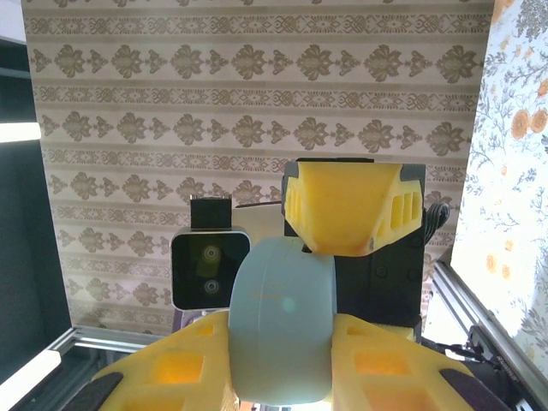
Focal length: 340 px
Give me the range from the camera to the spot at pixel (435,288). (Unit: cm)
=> 72.4 cm.
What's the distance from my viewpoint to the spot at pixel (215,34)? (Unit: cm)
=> 68.8 cm.
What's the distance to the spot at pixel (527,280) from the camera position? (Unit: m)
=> 0.408 m.
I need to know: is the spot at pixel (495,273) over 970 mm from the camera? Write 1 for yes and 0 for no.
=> 0
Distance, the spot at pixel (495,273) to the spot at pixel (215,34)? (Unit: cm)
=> 66.8 cm.
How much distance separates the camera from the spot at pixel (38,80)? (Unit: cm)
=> 76.4 cm.
